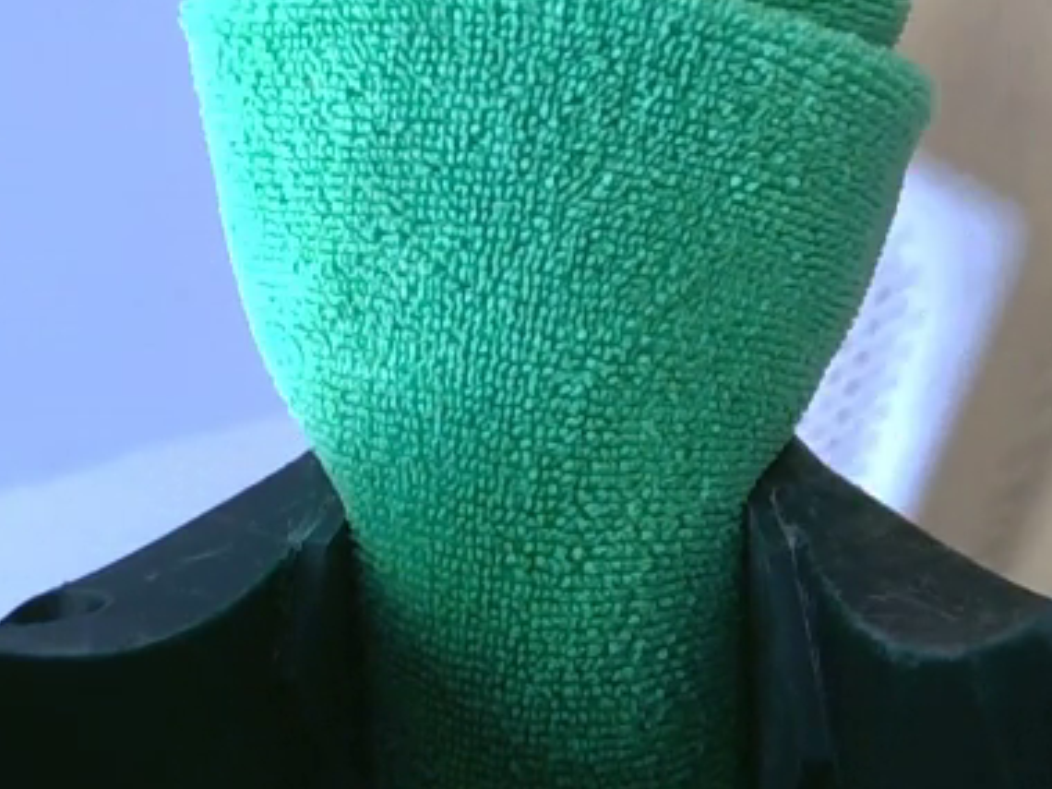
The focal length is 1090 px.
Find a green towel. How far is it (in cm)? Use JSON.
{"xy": [563, 109], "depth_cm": 8.1}
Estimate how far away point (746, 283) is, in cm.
8.9
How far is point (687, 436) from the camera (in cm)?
9.1
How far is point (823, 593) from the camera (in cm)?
7.8
